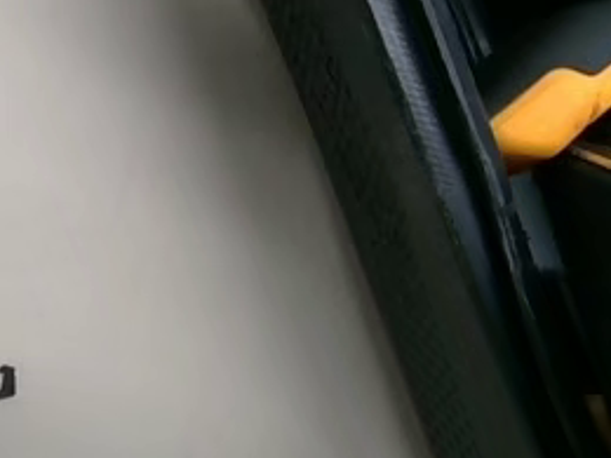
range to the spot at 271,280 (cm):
11.1
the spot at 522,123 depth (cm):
9.6
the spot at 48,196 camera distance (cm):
10.2
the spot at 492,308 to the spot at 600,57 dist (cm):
3.0
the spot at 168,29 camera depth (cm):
10.8
